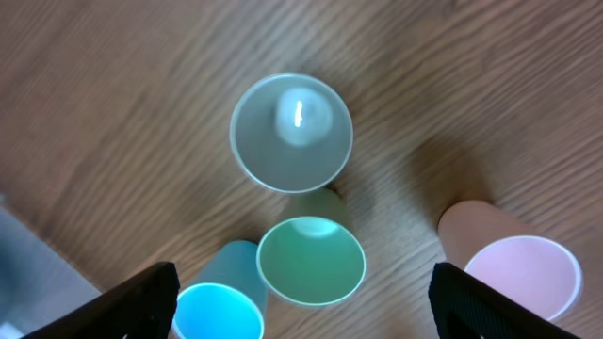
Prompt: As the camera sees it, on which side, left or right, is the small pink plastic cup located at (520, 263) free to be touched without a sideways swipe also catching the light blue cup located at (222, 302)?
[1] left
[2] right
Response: [2]

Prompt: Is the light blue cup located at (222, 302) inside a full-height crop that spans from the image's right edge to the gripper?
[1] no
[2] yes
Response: [1]

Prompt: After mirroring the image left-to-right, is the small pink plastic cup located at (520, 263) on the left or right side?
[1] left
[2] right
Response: [1]

